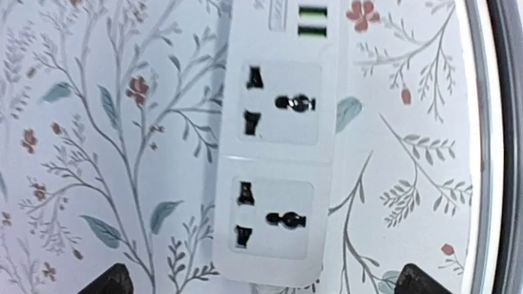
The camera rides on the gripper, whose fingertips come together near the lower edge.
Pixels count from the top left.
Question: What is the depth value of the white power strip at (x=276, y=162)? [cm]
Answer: 13.5 centimeters

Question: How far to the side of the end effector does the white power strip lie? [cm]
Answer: 0.5 centimeters right

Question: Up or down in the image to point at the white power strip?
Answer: Up

